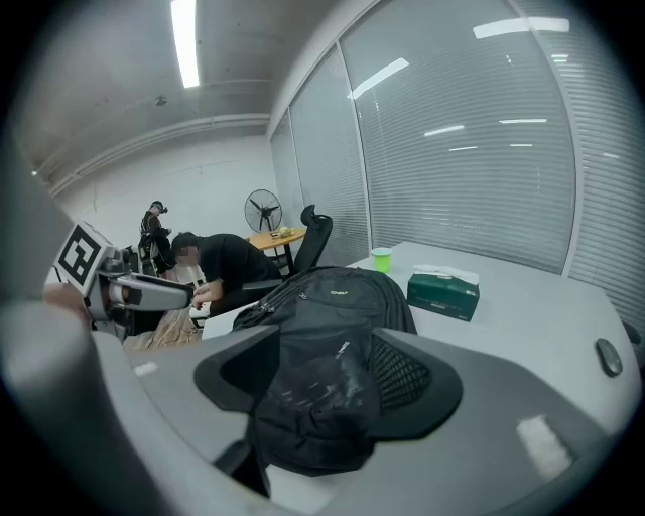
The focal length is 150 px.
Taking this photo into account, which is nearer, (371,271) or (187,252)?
(371,271)

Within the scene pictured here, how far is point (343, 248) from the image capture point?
1405 mm

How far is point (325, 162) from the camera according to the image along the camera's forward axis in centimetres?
124.1

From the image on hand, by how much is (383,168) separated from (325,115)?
78.8 cm

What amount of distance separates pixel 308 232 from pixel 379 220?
22.59 inches

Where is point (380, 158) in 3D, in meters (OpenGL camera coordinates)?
(0.329, 0.575, -0.793)

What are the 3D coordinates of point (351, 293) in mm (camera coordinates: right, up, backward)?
(61, -93, -354)

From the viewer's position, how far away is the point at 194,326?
1327 millimetres

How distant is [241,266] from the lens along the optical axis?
35.66 inches

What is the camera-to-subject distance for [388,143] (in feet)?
2.33

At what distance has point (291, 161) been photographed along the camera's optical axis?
1.77 meters

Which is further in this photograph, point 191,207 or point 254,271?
point 191,207

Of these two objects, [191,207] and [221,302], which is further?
[191,207]

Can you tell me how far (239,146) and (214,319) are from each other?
305.8 centimetres

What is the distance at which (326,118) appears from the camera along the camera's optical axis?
1028 millimetres

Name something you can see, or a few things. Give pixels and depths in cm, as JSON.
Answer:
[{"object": "backpack", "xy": [338, 297], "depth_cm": 36.2}]

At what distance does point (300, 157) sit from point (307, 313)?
1.78 m

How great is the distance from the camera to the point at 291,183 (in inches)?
77.32
